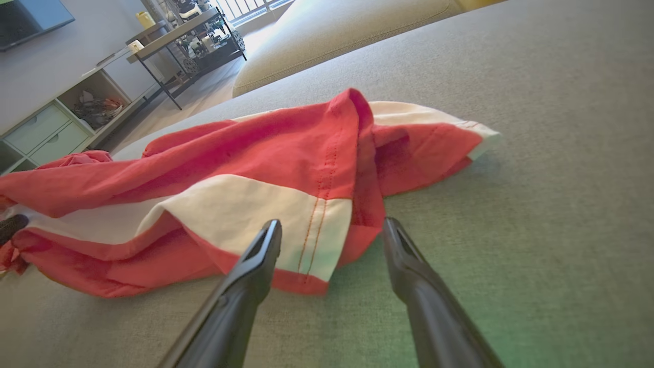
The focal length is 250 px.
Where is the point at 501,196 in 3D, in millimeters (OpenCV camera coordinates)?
(90, -4, 129)

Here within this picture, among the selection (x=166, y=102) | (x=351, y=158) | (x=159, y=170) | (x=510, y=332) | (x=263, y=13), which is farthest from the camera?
(x=263, y=13)

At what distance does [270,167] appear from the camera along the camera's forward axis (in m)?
0.139

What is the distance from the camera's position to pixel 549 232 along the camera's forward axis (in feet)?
0.365

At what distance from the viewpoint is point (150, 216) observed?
148 mm

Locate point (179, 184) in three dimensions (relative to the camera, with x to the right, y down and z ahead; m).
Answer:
(-0.101, -0.014, 0.171)

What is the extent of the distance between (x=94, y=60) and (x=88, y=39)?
204 millimetres

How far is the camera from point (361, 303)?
0.414ft

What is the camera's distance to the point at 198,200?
0.134 m

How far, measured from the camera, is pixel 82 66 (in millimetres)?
2142

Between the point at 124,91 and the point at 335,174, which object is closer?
the point at 335,174

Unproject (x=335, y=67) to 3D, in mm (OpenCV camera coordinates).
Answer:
(10, -176, 320)

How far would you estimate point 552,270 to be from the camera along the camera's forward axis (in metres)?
0.103

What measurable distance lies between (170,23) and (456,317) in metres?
3.460

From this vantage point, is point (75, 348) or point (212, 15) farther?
point (212, 15)

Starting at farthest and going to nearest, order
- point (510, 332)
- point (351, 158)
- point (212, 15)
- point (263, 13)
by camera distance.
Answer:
point (263, 13) → point (212, 15) → point (351, 158) → point (510, 332)

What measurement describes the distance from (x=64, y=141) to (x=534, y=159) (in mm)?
2579

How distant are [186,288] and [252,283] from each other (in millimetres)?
124

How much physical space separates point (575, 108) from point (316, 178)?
0.158m

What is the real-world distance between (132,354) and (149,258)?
2.54 inches

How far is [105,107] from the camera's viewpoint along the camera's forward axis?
7.043ft

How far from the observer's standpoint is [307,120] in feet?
0.527

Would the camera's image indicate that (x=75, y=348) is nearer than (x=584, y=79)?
No
